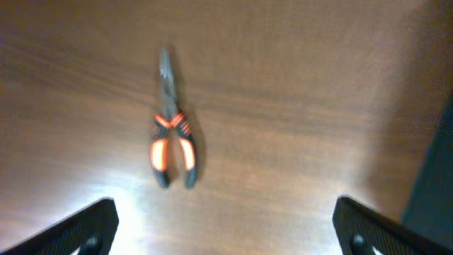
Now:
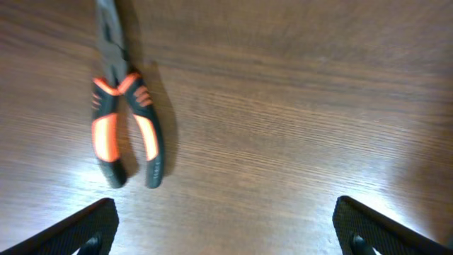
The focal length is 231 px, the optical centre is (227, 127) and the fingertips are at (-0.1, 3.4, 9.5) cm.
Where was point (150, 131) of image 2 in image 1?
[190, 150]
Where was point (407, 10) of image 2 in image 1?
[349, 76]
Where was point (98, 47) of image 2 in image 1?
[160, 97]
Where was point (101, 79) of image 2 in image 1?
[160, 117]
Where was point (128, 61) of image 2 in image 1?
[178, 105]
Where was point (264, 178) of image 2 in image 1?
[264, 183]
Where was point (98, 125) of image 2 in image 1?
[156, 146]
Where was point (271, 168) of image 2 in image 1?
[269, 176]
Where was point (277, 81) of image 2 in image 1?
[271, 117]
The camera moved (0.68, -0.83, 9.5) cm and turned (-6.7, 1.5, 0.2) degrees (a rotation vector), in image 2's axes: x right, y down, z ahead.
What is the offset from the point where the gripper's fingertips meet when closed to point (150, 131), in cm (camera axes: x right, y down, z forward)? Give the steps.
Same point in image 1: (190, 150)
Lens distortion: small
Without the rotation = (190, 150) rotated by (6.7, -1.5, -0.2) degrees = (184, 123)
Disparity in x = 184 − 150 = 34 px
Pixels from centre = 184 − 227 = -43 px
Depth = (focal length × move right − pixels from centre × move ahead) ÷ disparity = (231 × 0.68 − (-43) × 9.5) ÷ 34 = (157.08 − (-408.5)) ÷ 34 = 565.58 ÷ 34 = 16.6 cm
Right of the camera = (x − centre x) × depth ÷ focal length = (150 − 227) × 16.6 ÷ 231 = -5.5 cm
Down from the camera = (y − centre y) × depth ÷ focal length = (131 − 127) × 16.6 ÷ 231 = 0.3 cm
Offset = (right, down, depth) − fingertips = (-5.5, 0.3, 16.6) − (-0.1, 3.4, 9.5) = (-5.4, -3.1, 7.1) cm
Between the fingers? no
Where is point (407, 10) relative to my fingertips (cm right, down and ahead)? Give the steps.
Same point in image 1: (349, 76)
Lens distortion: small
Without the rotation = (349, 76) rotated by (6.7, -1.5, -0.2) degrees = (345, 47)
Disparity in x = 345 − 407 = -62 px
Pixels from centre = 345 − 227 = 118 px
Depth = (focal length × move right − pixels from centre × move ahead) ÷ disparity = (231 × 0.68 − 118 × 9.5) ÷ (-62) = (157.08 − 1121) ÷ (-62) = -963.92 ÷ (-62) = 15.5 cm
Right of the camera ≈ 12.3 cm
Down from the camera ≈ -8.0 cm
Offset = (right, down, depth) − fingertips = (12.3, -8.0, 15.5) − (-0.1, 3.4, 9.5) = (12.4, -11.4, 6.0) cm
Between the fingers? no
